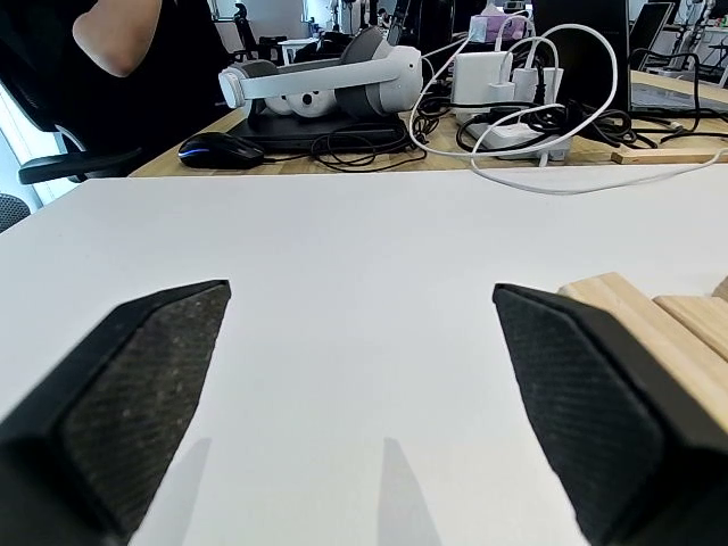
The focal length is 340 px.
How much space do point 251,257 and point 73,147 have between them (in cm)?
83.6

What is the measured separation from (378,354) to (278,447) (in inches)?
2.65

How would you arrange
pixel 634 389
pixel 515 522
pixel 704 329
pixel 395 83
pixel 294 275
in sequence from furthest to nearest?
pixel 395 83 > pixel 294 275 > pixel 704 329 > pixel 515 522 > pixel 634 389

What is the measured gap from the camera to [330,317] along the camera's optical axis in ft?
0.694

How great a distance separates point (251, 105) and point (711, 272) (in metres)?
0.595

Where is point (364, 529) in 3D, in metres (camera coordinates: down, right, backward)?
(0.087, 0.001, -0.122)

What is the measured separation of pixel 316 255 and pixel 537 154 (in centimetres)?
32.5

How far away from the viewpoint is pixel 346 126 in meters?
0.508

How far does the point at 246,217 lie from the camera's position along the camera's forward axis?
0.333 metres

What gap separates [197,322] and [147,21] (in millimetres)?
861

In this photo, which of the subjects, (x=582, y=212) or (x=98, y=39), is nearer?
(x=582, y=212)

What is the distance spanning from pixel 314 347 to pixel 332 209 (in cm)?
18.1

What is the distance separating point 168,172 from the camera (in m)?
0.467

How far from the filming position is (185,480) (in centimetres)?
13.8

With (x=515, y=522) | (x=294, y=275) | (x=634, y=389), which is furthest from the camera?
(x=294, y=275)

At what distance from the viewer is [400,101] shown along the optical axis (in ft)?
1.620

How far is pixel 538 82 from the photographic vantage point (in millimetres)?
464

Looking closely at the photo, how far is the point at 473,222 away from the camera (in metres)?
0.305

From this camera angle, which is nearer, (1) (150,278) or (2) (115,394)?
(2) (115,394)

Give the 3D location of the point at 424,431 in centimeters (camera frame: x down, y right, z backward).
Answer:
(6.5, 2.7, -15.0)

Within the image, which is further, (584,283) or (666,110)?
(666,110)

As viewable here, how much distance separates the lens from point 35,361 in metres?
0.194

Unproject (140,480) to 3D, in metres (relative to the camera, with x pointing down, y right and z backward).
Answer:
(0.035, -0.039, -0.061)
